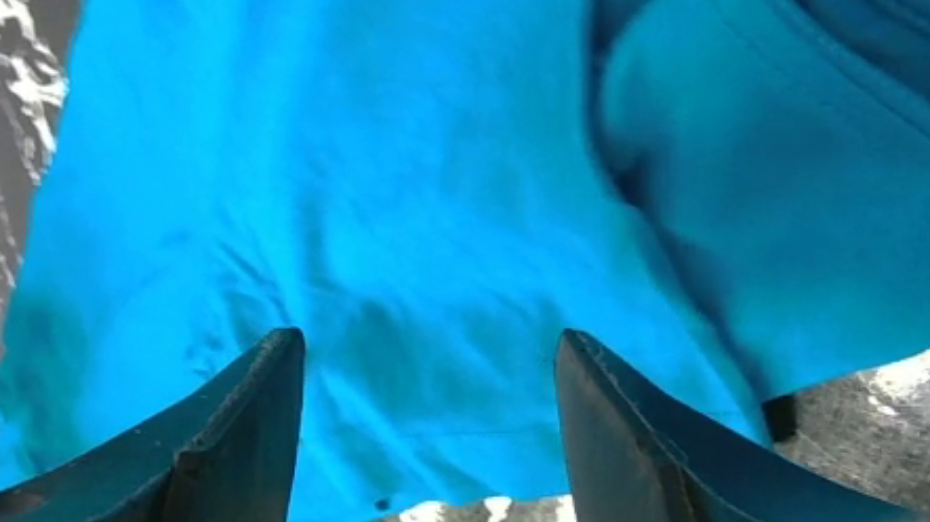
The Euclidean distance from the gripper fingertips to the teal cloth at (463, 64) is six centimetres.
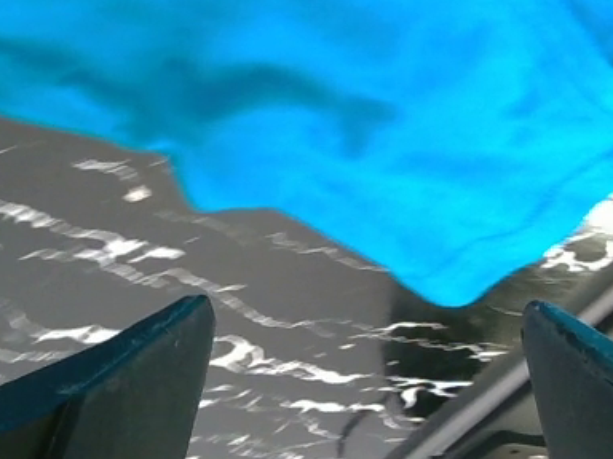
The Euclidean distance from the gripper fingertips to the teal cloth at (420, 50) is eight centimetres.
